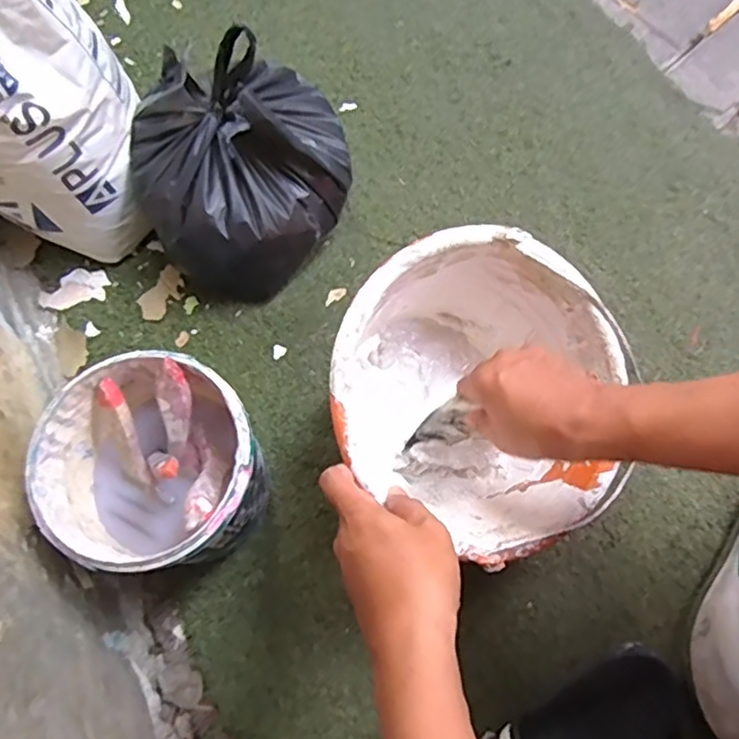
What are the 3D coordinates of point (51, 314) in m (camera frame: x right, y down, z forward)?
(-0.356, -0.062, 0.700)

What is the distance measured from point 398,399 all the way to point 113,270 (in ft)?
1.20

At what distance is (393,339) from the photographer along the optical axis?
1.999 ft

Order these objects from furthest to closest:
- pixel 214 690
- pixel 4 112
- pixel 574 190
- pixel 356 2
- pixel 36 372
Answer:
pixel 356 2 > pixel 574 190 > pixel 36 372 > pixel 214 690 > pixel 4 112

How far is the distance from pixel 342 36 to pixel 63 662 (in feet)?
2.50

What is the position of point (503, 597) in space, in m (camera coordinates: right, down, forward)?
(0.125, 0.212, 0.580)

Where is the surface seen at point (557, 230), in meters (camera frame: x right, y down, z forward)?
(0.210, -0.155, 0.697)

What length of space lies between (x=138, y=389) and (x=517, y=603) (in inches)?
15.50

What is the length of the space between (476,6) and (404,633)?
2.658 feet

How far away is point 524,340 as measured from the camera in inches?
22.87

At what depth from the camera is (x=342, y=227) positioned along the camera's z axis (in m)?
0.72

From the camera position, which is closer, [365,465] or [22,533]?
[22,533]

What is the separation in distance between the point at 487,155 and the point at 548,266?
0.997ft

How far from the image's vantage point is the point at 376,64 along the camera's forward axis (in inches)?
31.22

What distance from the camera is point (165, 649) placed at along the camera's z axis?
586mm

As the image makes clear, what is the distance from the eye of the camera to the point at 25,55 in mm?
497

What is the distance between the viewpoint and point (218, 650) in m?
0.58

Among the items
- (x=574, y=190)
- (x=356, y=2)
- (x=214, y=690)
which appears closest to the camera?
(x=214, y=690)

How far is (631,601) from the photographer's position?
58.6 cm

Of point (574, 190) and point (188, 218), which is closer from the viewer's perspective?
point (188, 218)

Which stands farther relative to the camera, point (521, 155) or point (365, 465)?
point (521, 155)

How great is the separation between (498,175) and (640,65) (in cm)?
25.8

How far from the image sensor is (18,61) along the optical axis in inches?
19.50
